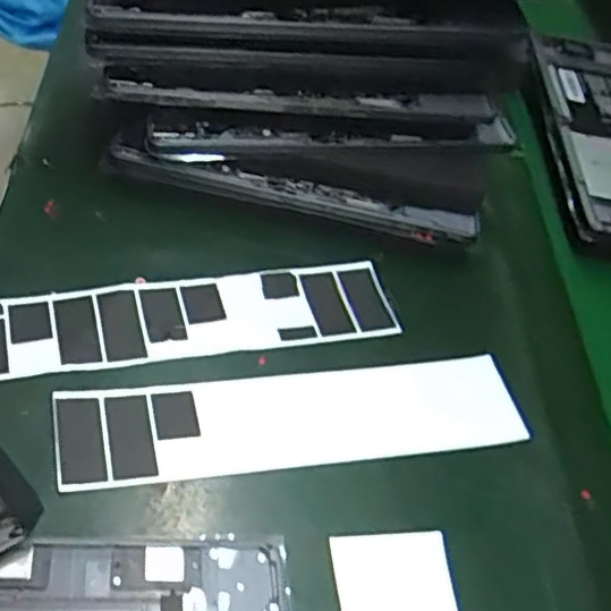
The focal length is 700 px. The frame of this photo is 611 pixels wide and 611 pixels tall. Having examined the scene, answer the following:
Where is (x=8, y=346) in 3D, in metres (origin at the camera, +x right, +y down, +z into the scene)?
(-0.173, 0.024, 0.380)

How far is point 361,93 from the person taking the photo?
46.3 cm

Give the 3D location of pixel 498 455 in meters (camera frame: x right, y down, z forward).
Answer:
(0.105, 0.086, 0.421)

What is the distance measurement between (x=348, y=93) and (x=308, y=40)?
0.049 meters

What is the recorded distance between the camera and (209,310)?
0.434 m

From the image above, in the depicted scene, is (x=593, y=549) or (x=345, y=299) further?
(x=345, y=299)

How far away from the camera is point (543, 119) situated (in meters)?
0.632

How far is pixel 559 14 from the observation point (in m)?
0.696

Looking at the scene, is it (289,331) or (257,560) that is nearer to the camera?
(257,560)

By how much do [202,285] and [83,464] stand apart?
0.144 meters

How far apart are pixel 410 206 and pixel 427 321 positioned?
8.3cm

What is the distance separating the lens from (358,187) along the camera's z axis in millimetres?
490

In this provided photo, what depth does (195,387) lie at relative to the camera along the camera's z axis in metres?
0.396

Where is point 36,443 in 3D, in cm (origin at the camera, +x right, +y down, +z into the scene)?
(-14.4, 7.4, 34.9)

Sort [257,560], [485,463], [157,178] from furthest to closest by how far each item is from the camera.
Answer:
[157,178]
[485,463]
[257,560]

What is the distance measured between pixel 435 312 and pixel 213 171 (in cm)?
17.3

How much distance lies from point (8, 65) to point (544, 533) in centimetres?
146.0

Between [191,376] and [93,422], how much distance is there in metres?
0.064

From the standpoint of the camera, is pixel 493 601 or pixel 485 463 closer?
pixel 493 601

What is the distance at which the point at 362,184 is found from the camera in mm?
488

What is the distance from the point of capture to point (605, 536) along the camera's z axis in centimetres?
41.0

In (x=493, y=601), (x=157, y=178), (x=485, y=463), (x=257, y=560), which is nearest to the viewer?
(x=257, y=560)

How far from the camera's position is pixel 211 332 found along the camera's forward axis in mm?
424
